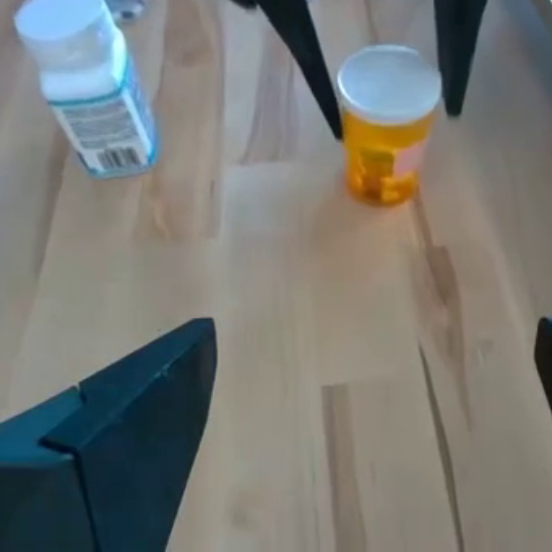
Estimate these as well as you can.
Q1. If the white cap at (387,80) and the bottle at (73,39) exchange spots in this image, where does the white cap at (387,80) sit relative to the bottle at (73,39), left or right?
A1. left

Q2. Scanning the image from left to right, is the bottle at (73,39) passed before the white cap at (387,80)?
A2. yes

